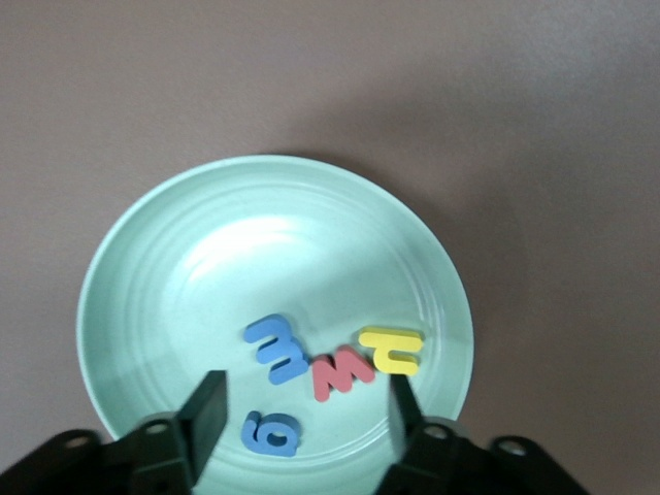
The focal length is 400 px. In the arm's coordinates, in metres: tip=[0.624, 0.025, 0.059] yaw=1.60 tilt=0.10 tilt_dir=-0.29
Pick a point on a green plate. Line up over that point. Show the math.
Green plate: pixel (186, 258)
Spot straight below the gripper: (318, 344)
Error right in the image ≈ -0.069 m
Error up in the image ≈ 0.050 m
Image right, in the arm's axes = (cos(yaw), sin(yaw)) = (cos(1.60), sin(1.60)) = (-0.029, 1.000)
Image up, in the arm's axes = (-sin(yaw), cos(yaw)) = (-1.000, -0.029)
Move = error right * image right + error up * image up = -0.069 * (-0.029, 1.000) + 0.050 * (-1.000, -0.029) = (-0.048, -0.070) m
Target = tip + move = (0.624, 0.025) + (-0.048, -0.070) = (0.576, -0.045) m
Distance to move = sqrt((-0.048)^2 + (-0.070)^2) = 0.085 m
Lined up before moving (within 0.02 m)? 0.085 >= 0.02, so no
